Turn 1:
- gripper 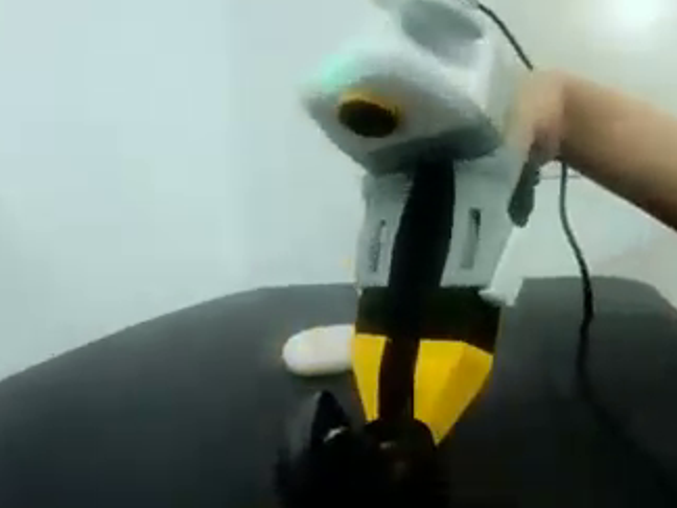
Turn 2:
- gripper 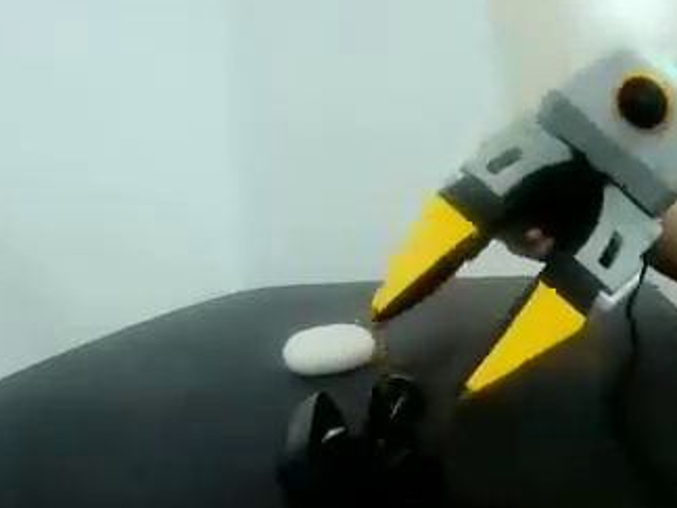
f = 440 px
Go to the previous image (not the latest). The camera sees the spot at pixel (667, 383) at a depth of 0.191 m.
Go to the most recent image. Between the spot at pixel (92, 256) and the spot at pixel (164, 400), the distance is 0.383 m.
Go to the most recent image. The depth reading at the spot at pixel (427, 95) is 0.645 m.
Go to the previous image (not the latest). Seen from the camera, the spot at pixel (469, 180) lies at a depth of 0.179 m.
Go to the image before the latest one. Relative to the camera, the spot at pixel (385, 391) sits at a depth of 0.183 m.
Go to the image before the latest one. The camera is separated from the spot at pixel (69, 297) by 0.533 m.
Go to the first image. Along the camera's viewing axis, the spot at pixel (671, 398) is 0.173 m out.
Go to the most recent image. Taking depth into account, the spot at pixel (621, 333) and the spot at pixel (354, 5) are 0.655 m apart.
